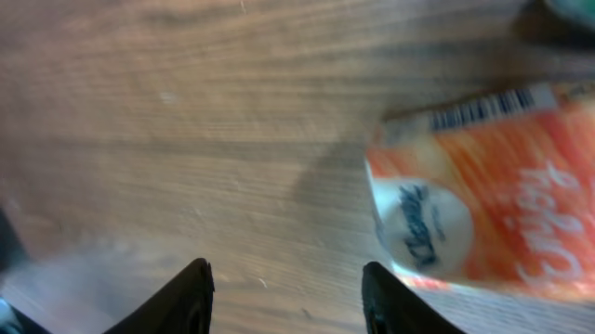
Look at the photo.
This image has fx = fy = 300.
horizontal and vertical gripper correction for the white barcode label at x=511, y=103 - Right 6.0 cm, up 5.3 cm.
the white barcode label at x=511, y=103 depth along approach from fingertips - 1.1 cm.
